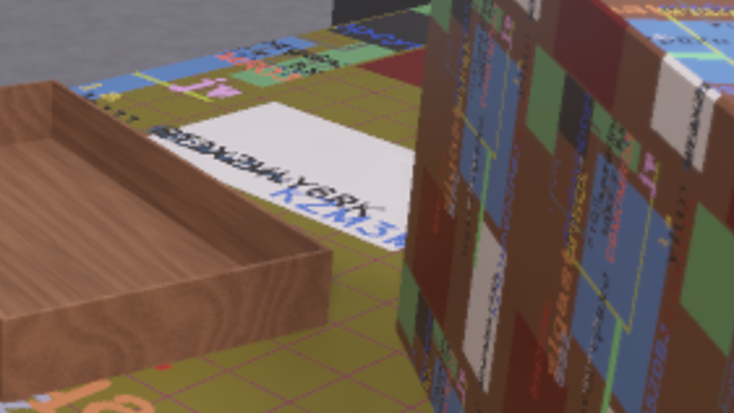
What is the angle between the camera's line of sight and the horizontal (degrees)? 21
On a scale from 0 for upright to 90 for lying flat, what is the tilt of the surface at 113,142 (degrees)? 0
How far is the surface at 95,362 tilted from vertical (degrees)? 0
